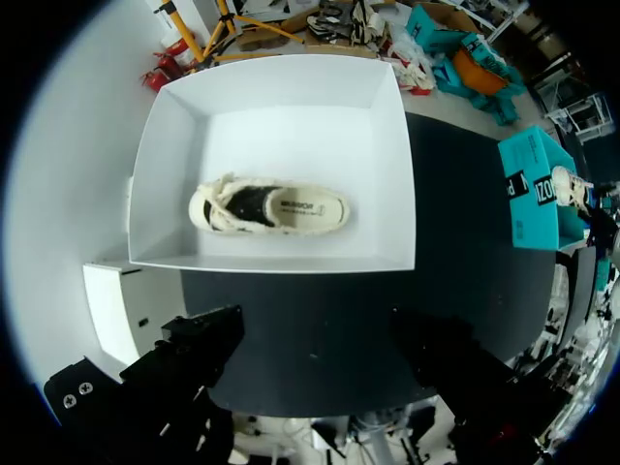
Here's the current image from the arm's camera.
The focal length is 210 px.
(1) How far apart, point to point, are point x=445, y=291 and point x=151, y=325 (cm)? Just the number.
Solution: 106.4
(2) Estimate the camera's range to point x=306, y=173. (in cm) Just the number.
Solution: 34.1
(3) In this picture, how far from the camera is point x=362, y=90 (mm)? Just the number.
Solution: 282
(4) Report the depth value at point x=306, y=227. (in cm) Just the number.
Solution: 31.6
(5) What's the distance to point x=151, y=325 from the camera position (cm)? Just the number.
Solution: 62.3
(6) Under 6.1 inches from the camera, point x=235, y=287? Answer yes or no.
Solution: No.
